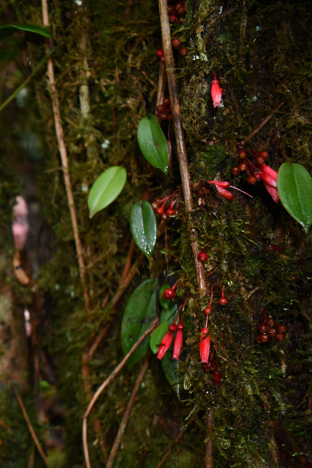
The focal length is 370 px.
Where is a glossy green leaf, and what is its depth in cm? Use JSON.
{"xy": [139, 319], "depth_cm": 28.6}
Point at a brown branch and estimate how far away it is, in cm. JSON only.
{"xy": [261, 124], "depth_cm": 26.2}
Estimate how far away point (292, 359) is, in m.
0.260
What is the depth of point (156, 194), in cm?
29.8
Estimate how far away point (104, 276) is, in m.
0.334
